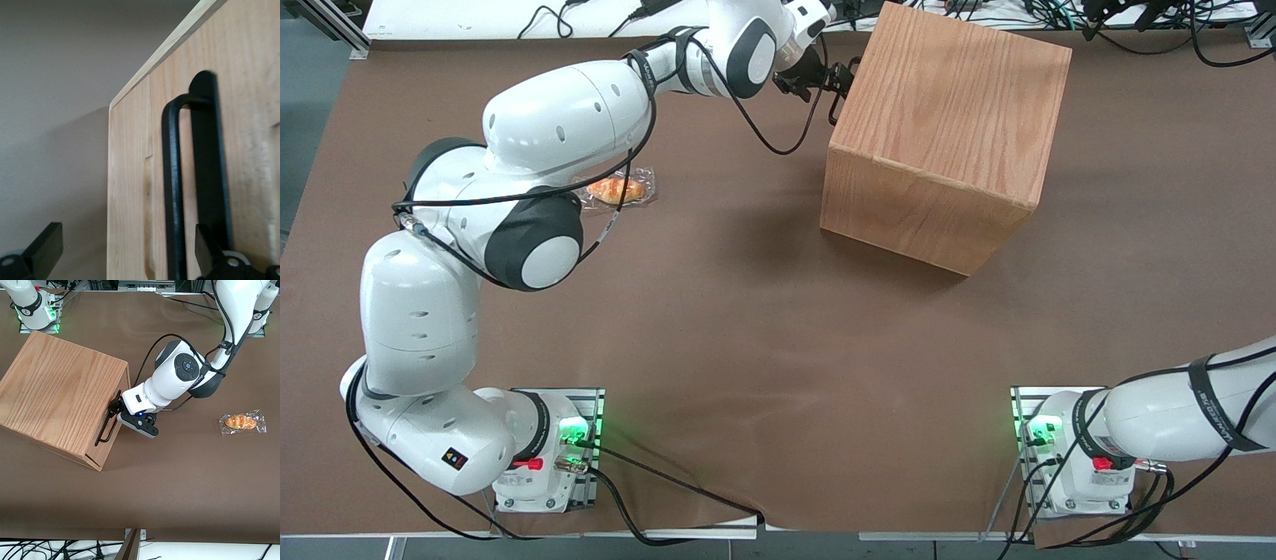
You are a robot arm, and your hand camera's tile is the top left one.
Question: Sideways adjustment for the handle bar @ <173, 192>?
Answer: Right: 3 centimeters.

